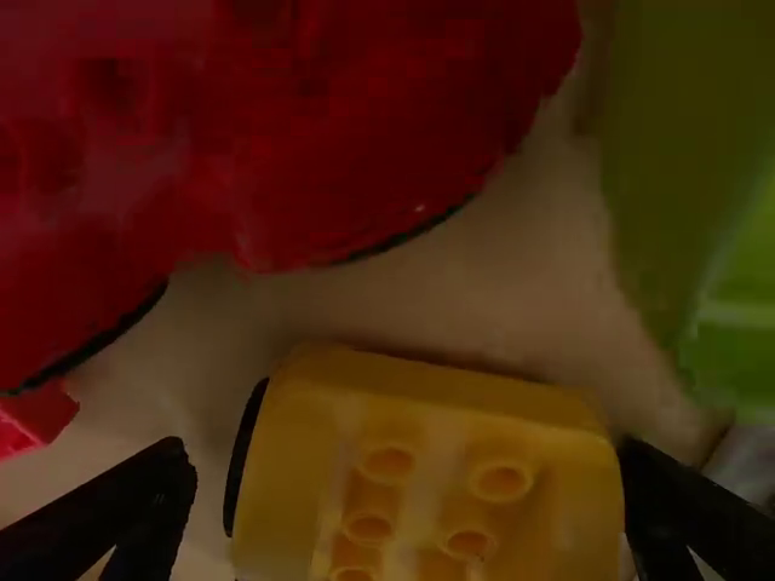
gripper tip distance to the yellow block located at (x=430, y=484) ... 2.5 cm.
